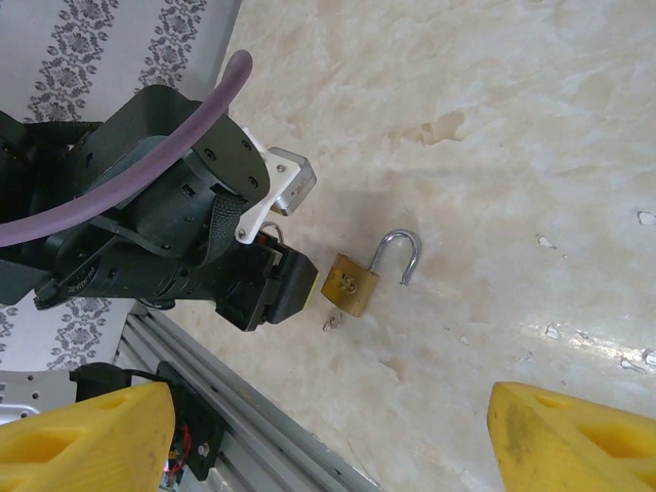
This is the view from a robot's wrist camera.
- I'd like the distance from the camera to the whole padlock at (351, 288).
- 33.3 centimeters
- Report the depth value at the surface at (514, 423).
- 8.3 centimeters
- How far is it from the whole padlock at (351, 288) over to the surface at (514, 423)?
- 25.1 centimeters
- For this image, determine the depth of the surface at (294, 337).
- 39.4 centimeters
- So how far away from us is the surface at (475, 200) in this picture?
- 28.8 centimeters
- What distance separates the surface at (294, 337) from the surface at (404, 32)?
- 31.4 centimeters
- Estimate the camera's range to the surface at (404, 32).
- 38.7 centimeters
